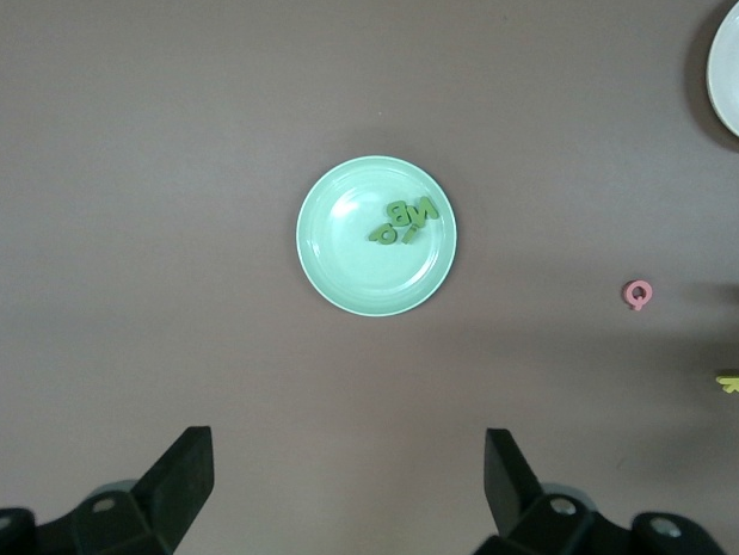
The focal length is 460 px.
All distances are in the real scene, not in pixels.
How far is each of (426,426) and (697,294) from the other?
39.5 cm

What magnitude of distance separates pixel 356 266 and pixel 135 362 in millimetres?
337

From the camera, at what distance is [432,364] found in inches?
24.41

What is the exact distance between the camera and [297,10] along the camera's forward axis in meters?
0.570

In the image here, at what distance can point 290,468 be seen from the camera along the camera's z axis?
0.652 m

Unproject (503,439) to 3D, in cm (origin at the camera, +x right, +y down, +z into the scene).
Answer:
(4.0, 4.9, 13.8)

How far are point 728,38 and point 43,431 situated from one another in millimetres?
1022

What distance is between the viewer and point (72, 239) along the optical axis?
24.60 inches

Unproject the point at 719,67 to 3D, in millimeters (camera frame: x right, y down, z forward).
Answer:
(408, -245, 530)

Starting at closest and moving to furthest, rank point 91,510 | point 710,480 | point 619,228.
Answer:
point 91,510 → point 619,228 → point 710,480

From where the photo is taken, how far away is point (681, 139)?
1.849ft

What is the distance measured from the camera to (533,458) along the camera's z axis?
0.629m

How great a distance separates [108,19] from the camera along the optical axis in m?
0.584

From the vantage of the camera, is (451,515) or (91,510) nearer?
(91,510)

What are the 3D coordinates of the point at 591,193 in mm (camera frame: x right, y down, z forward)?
(281, -106, 579)

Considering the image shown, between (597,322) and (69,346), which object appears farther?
(69,346)

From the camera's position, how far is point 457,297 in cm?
60.6

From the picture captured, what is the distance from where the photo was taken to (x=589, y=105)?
0.565m

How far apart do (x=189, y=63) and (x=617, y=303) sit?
2.069ft

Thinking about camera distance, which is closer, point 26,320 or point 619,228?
point 619,228

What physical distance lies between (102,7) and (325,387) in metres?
0.563

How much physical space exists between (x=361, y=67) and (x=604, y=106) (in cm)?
30.6

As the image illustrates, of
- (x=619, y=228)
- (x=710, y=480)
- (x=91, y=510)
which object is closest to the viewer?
(x=91, y=510)
